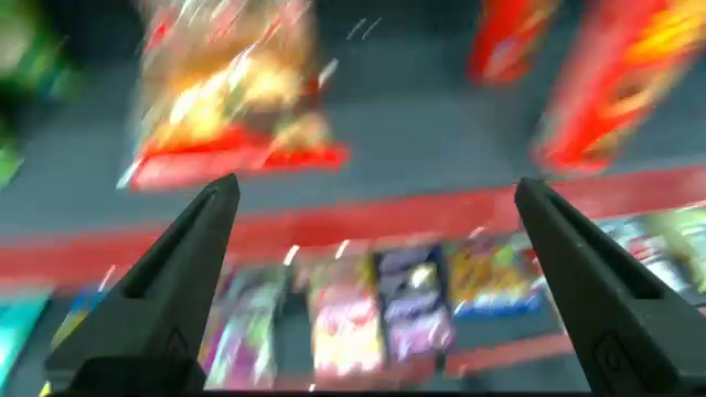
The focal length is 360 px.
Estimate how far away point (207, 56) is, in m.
0.29
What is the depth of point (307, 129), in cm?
30.2
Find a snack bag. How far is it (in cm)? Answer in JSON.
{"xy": [491, 291], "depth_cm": 65.0}
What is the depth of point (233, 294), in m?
0.65
